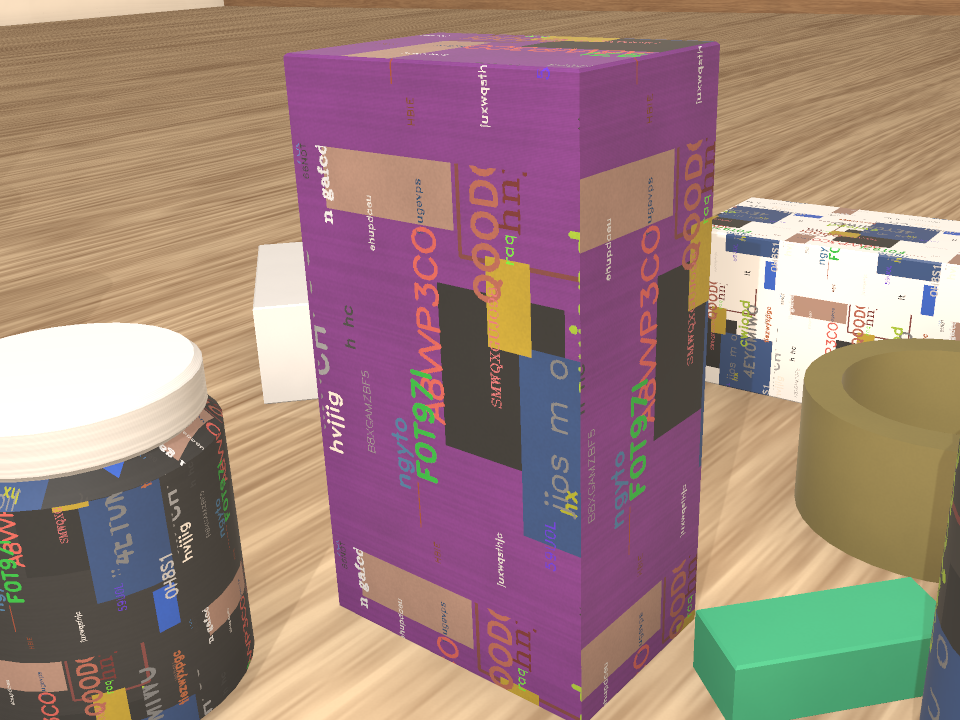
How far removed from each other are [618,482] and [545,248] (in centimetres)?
6.9

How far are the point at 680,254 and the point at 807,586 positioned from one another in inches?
5.38

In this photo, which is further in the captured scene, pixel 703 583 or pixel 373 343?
pixel 703 583

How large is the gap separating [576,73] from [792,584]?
0.661 feet

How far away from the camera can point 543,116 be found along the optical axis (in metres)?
0.235

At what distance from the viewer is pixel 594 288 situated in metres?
0.248

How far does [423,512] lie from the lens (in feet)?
1.001

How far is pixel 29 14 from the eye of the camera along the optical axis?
334.2 centimetres

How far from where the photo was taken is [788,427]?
46.0cm

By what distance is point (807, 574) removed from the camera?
35.6cm

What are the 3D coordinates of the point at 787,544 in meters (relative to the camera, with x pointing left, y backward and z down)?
(-0.108, -0.374, 0.065)

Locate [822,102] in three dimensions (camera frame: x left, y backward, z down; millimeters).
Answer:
(-414, -1286, -312)

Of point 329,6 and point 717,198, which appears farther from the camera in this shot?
point 329,6

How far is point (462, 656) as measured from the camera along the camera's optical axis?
1.031 ft

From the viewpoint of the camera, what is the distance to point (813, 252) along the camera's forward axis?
0.456m

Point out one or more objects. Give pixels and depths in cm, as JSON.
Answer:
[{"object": "box", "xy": [815, 650], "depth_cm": 28.5}]

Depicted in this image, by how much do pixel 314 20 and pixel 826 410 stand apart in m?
2.856

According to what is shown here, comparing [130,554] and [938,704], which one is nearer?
[938,704]
